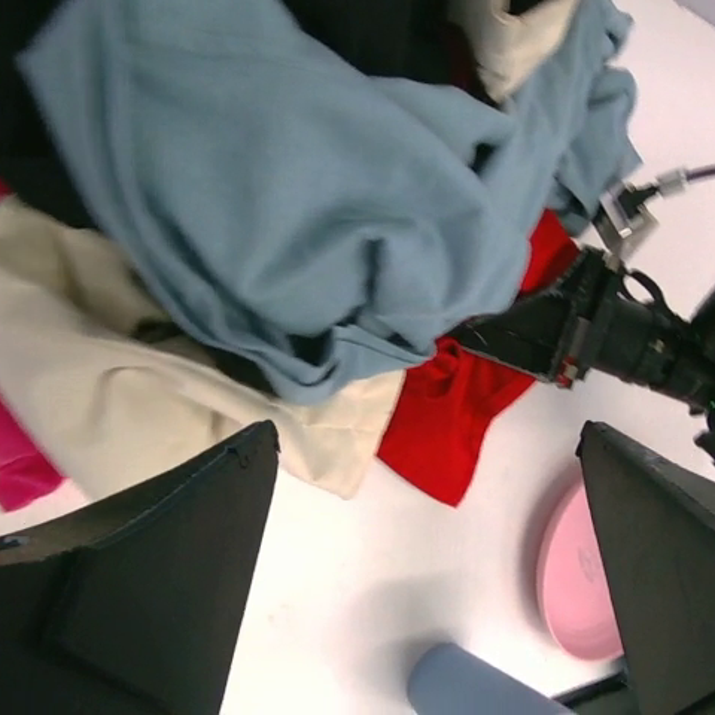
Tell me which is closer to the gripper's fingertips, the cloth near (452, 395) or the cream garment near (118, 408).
cream garment
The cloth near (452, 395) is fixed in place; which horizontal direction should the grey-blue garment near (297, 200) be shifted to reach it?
right
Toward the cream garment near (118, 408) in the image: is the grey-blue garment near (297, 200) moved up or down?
down
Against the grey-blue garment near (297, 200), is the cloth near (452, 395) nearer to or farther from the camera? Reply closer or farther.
farther
